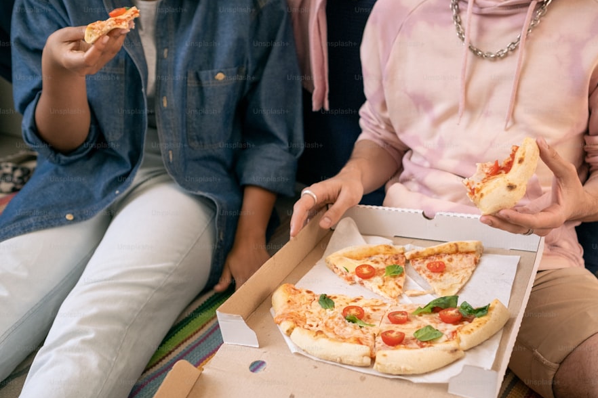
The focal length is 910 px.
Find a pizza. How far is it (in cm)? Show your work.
Pixel: (385, 328)
Opposite edges: (275, 322), (499, 330)
Apparent span = √((499 − 275)² + (330 − 322)²) = 224 px
True span ≈ 29.0 cm
Distance from the camera = focal length × true span / apparent span = 910 × 29.0 / 224 = 117.8 cm
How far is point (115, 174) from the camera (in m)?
1.655
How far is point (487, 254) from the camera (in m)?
1.340
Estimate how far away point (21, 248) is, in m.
1.518
